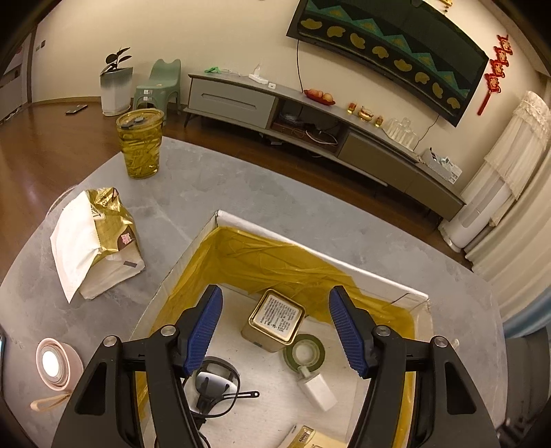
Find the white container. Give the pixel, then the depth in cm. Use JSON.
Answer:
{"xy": [310, 255], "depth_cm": 16.3}

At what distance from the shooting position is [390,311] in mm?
191

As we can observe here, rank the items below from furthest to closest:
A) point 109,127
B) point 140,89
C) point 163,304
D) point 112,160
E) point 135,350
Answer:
1. point 109,127
2. point 140,89
3. point 112,160
4. point 163,304
5. point 135,350

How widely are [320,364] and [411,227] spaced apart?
1.528m

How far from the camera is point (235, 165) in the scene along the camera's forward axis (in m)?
0.417

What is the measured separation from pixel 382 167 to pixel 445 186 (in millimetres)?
577

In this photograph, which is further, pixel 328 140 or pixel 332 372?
pixel 328 140

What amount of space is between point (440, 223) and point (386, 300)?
1905 millimetres

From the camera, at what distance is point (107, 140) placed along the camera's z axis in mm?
1076

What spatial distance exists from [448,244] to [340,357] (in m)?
1.906

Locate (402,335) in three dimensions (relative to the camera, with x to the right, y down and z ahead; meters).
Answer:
(0.137, 0.109, 0.178)

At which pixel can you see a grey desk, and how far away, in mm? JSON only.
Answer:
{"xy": [275, 206], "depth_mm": 370}

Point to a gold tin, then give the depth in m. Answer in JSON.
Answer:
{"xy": [275, 320], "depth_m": 0.188}

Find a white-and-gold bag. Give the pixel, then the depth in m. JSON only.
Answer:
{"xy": [92, 241], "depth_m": 0.163}

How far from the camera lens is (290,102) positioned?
1.375 m

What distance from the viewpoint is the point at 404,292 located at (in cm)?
16.7

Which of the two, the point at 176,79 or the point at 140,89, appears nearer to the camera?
the point at 140,89

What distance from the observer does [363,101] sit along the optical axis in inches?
49.11

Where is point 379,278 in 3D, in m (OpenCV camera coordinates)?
(0.090, 0.039, 0.164)

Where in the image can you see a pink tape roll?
(57,365)

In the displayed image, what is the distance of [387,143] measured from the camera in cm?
113.5

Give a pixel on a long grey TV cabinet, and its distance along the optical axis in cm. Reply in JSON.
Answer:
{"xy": [310, 114], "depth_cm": 140.8}

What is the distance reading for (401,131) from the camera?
119.2 centimetres
